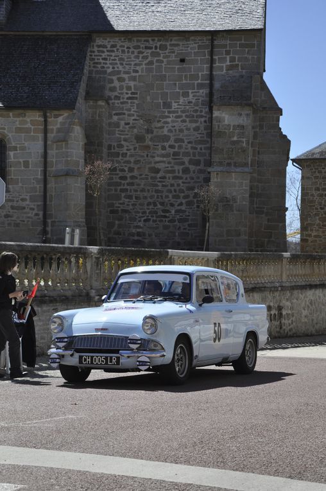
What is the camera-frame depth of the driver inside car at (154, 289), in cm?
1137.5
